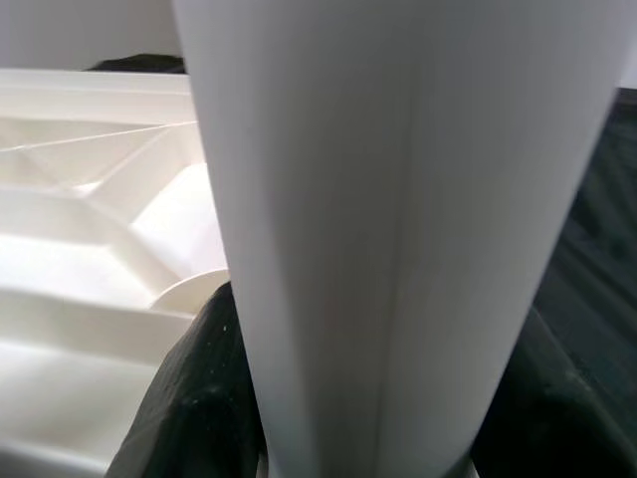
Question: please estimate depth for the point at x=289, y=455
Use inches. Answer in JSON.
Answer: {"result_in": 2.4}

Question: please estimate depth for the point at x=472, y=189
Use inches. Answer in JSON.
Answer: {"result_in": 1.8}

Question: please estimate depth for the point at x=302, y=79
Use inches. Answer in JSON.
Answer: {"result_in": 1.6}

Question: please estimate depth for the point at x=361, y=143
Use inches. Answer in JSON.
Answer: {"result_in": 1.7}

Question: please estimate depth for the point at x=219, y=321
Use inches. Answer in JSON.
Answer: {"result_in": 2.5}

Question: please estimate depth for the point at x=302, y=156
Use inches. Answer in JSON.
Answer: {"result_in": 1.7}

